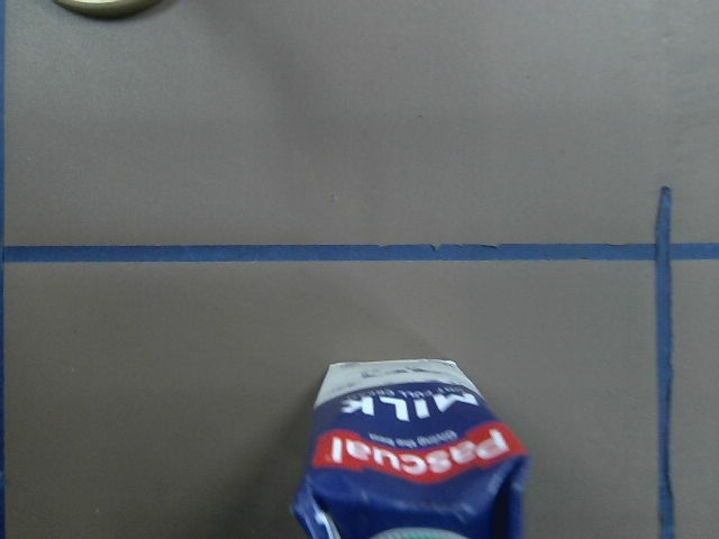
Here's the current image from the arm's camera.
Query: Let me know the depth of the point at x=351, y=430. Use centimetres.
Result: 17.6 cm.
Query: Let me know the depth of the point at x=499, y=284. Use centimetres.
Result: 31.0 cm.
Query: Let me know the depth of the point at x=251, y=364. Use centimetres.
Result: 31.3 cm.
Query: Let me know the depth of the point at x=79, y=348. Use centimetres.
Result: 31.6 cm.
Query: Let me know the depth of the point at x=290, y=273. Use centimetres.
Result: 31.3 cm.
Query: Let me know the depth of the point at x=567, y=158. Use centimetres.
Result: 31.0 cm.
